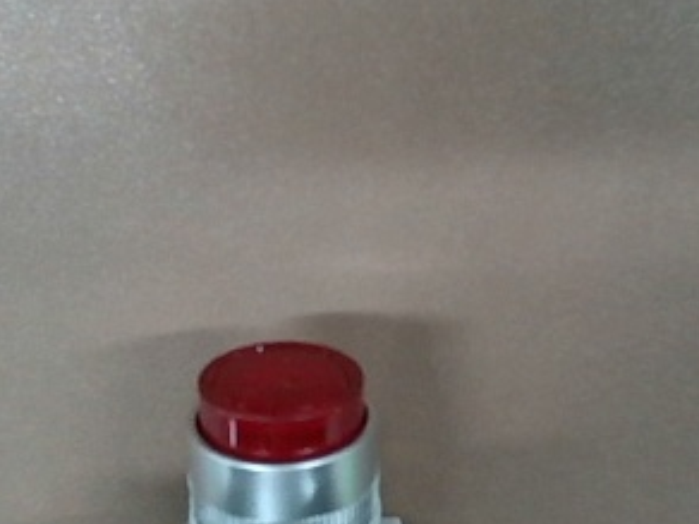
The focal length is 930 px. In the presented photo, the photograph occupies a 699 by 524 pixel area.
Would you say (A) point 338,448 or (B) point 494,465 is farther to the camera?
(B) point 494,465

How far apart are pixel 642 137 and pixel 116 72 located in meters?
0.09

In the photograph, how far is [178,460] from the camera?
0.16 m

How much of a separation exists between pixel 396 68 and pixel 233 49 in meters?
0.03

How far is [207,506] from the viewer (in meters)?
0.13

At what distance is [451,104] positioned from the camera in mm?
148

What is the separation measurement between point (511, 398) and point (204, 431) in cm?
5.6

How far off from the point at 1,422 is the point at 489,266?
3.50 inches

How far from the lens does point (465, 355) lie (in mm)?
158

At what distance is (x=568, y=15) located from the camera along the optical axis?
5.69 inches

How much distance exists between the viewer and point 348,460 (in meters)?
0.13

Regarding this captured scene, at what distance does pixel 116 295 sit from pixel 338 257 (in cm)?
3.8

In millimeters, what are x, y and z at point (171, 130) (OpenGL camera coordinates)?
(-29, 21, -149)

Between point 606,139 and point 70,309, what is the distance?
93 millimetres

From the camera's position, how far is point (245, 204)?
0.15 m

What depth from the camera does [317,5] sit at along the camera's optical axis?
14.5 centimetres

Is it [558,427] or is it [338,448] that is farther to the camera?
[558,427]

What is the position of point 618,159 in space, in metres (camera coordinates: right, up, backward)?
(0.043, 0.017, -0.150)

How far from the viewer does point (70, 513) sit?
0.17m

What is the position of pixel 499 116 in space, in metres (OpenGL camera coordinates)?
(0.024, 0.023, -0.148)
